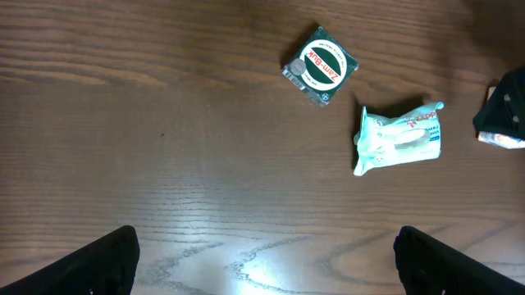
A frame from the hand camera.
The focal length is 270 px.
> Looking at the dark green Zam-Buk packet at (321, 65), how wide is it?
2.4 in
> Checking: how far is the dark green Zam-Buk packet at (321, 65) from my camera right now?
11.7 in
